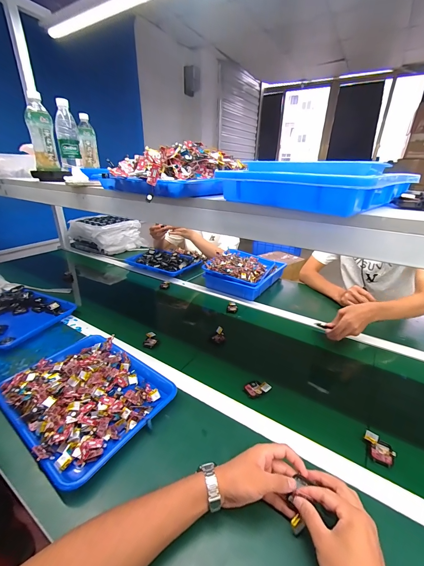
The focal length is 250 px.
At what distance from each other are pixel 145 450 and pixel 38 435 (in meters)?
0.196

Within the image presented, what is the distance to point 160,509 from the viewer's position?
33.1 centimetres

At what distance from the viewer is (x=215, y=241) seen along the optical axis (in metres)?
1.325

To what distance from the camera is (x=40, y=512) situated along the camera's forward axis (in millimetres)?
688

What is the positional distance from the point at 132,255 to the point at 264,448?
1.189 metres

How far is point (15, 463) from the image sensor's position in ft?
2.135

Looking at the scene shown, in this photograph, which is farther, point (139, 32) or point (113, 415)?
point (139, 32)

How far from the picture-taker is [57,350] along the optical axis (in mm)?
667

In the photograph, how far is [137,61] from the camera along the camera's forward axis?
1921 millimetres

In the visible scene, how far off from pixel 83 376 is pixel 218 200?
1.520ft

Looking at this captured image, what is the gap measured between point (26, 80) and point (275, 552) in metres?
1.578

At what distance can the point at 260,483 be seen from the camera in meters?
0.354

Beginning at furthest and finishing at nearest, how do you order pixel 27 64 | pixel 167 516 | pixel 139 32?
1. pixel 139 32
2. pixel 27 64
3. pixel 167 516

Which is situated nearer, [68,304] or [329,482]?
[329,482]

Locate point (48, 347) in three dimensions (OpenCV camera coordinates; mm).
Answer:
(-459, 180, 709)

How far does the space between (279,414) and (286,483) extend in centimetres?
19.4

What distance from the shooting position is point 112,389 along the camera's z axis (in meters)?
0.554

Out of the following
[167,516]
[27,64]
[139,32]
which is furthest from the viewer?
[139,32]

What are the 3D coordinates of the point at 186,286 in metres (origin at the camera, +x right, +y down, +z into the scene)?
(-0.106, 0.013, 1.054)

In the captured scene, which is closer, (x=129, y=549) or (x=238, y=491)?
(x=129, y=549)

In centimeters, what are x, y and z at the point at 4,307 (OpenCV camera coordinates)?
(-68.1, 7.9, 82.8)

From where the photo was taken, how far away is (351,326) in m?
0.684

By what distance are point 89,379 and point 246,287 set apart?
1.913 ft
